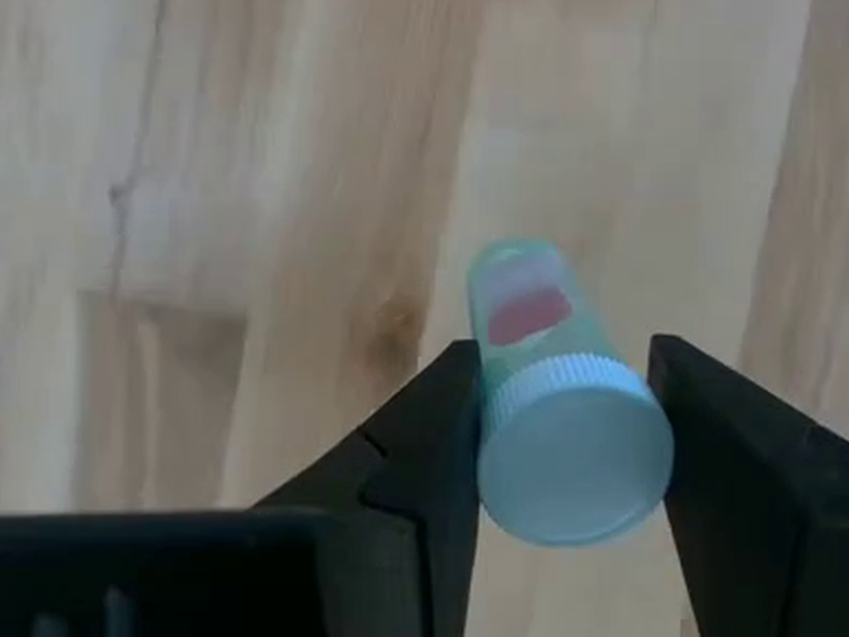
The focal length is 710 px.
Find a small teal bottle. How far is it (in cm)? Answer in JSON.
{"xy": [578, 432], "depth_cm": 8.8}
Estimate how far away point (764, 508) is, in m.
0.067
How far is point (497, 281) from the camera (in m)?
0.134
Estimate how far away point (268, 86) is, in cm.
17.4
